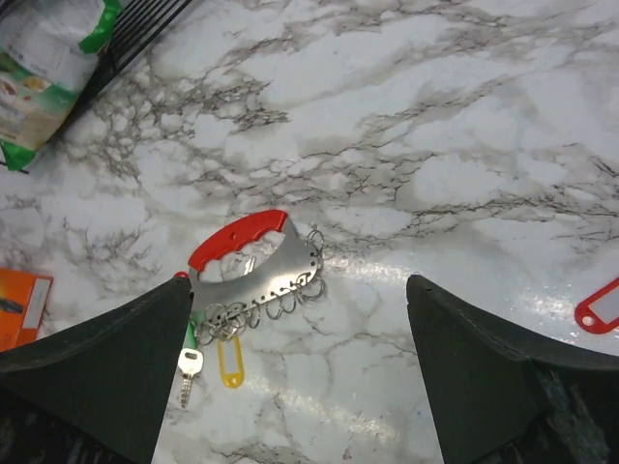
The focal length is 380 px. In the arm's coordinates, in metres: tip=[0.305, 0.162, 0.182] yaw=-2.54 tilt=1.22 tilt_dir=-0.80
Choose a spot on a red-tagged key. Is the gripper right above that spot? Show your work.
Red-tagged key: at (596, 314)
Spot straight below the gripper: (394, 318)
Error right in the picture ≈ 0.131 m
Error up in the picture ≈ -0.005 m
Picture right, in the arm's axes = (cos(yaw), sin(yaw)) = (cos(-2.54), sin(-2.54)) = (-0.824, -0.566)
Picture up, in the arm's axes = (-sin(yaw), cos(yaw)) = (0.566, -0.824)
Move = error right × picture right + error up × picture up = 0.131 × (-0.824, -0.566) + (-0.005) × (0.566, -0.824) = (-0.111, -0.070) m
Goal = tip + move = (0.305, 0.162) + (-0.111, -0.070) = (0.194, 0.092) m
Length of the move = √((-0.111)² + (-0.070)²) = 0.131 m
Lined up (within 0.02 m)? 0.131 ≥ 0.02, so no
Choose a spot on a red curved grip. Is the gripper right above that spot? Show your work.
Red curved grip: at (250, 227)
Spot straight below the gripper: (394, 318)
Error right in the picture ≈ -0.131 m
Error up in the picture ≈ 0.091 m
Picture right, in the arm's axes = (cos(yaw), sin(yaw)) = (cos(-2.54), sin(-2.54)) = (-0.824, -0.566)
Picture up, in the arm's axes = (-sin(yaw), cos(yaw)) = (0.566, -0.824)
Move = error right × picture right + error up × picture up = -0.131 × (-0.824, -0.566) + 0.091 × (0.566, -0.824) = (0.159, -0.001) m
Goal = tip + move = (0.305, 0.162) + (0.159, -0.001) = (0.464, 0.161) m
Length of the move = √(0.159² + (-0.001)²) = 0.159 m
Lined up (within 0.02 m)? 0.159 ≥ 0.02, so no
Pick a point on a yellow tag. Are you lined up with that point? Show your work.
Yellow tag: at (228, 350)
Spot straight below the gripper: (394, 318)
Error right in the picture ≈ -0.155 m
Error up in the picture ≈ -0.022 m
Picture right, in the arm's axes = (cos(yaw), sin(yaw)) = (cos(-2.54), sin(-2.54)) = (-0.824, -0.566)
Picture up, in the arm's axes = (-sin(yaw), cos(yaw)) = (0.566, -0.824)
Move = error right × picture right + error up × picture up = -0.155 × (-0.824, -0.566) + (-0.022) × (0.566, -0.824) = (0.115, 0.106) m
Goal = tip + move = (0.305, 0.162) + (0.115, 0.106) = (0.420, 0.268) m
Length of the move = √(0.115² + 0.106²) = 0.156 m
Lined up (within 0.02 m)? 0.156 ≥ 0.02, so no
